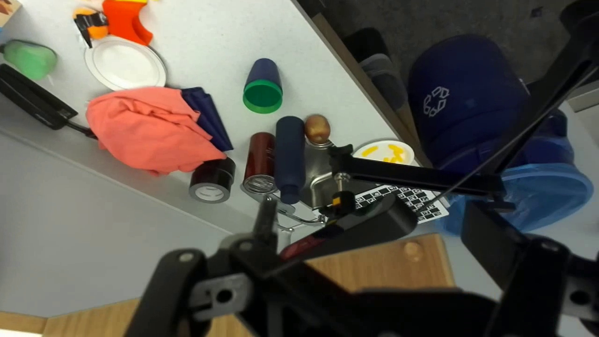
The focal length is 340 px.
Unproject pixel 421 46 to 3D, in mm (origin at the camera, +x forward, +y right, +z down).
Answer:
(1706, 599, -609)

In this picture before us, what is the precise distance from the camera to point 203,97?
778 mm

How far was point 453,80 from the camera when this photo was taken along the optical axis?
59.44 inches

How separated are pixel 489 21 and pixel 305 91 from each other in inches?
51.05

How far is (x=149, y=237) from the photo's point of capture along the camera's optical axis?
0.921m

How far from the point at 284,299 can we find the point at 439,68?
171.4cm

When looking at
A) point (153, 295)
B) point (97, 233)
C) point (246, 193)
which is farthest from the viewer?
point (246, 193)

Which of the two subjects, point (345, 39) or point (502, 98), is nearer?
point (502, 98)

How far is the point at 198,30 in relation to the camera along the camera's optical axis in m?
0.654

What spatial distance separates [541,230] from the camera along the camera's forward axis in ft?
5.106

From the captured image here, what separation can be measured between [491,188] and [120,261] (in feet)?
2.662

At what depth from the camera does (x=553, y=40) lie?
5.522 ft

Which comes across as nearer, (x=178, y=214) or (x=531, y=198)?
(x=178, y=214)

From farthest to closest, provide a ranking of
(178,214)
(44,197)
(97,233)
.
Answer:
(178,214)
(97,233)
(44,197)

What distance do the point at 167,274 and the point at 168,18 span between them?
0.647 meters

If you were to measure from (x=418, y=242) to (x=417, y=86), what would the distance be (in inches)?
63.22

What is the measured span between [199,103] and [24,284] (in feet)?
1.641

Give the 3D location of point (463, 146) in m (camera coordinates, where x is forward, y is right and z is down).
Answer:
(1.338, 0.634, -0.087)

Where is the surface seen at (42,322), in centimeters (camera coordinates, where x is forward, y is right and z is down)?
(41.5, -31.2, 18.5)

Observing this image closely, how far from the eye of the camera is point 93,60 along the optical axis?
68.4cm

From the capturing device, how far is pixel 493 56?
5.061 ft

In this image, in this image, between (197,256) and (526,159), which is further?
(526,159)

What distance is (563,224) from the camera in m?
1.548
